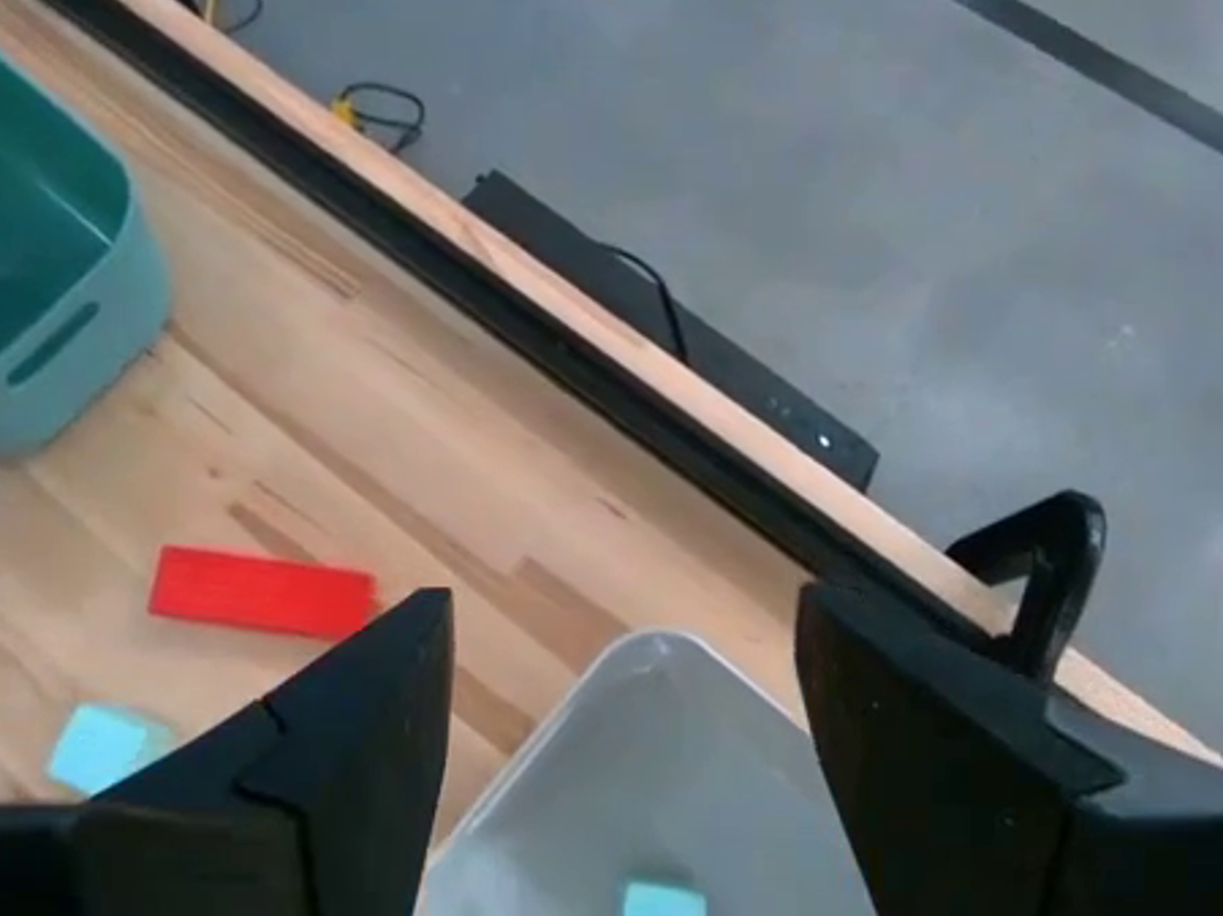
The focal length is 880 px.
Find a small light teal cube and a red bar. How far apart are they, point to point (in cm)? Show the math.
Small light teal cube: at (115, 740), depth ≈ 33.6 cm
Red bar: at (218, 588), depth ≈ 36.9 cm
Difference across the image ≈ 6.1 cm
Depth difference = 36.9 − 33.6 = 3.3 cm
Total distance = √(difference across the image² + depth difference²) = √(6.1² + 3.3²) = 6.9 cm
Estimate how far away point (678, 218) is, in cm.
142.5
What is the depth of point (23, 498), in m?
0.396
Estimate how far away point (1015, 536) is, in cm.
39.9
